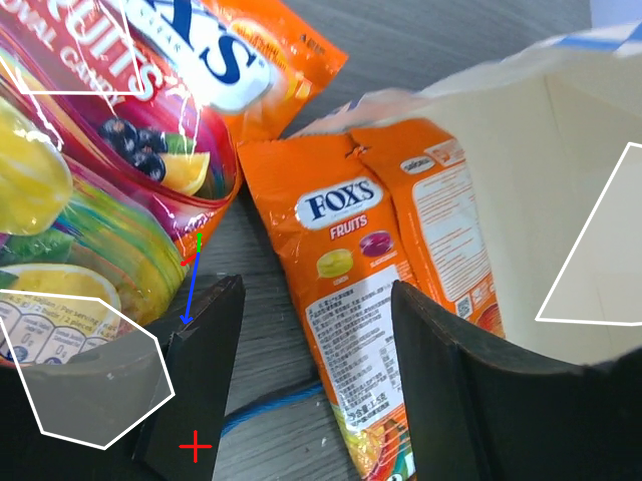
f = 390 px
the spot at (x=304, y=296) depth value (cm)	15.7
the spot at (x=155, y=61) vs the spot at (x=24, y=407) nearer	spot at (x=24, y=407)
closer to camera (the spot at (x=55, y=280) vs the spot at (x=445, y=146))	spot at (x=55, y=280)
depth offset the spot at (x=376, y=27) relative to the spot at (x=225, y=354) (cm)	9.8
